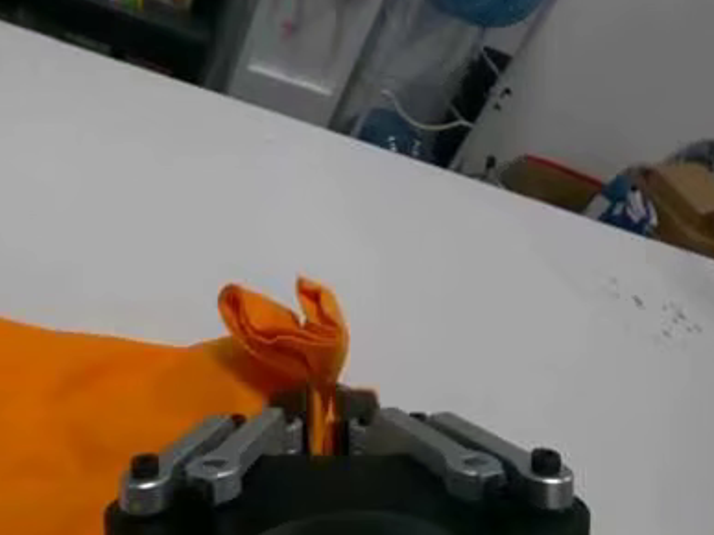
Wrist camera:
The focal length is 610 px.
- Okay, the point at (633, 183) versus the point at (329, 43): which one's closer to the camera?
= point at (329, 43)
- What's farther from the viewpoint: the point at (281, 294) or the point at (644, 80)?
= point at (644, 80)
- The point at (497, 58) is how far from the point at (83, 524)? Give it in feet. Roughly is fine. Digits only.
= 6
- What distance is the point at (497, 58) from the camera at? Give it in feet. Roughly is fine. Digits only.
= 6
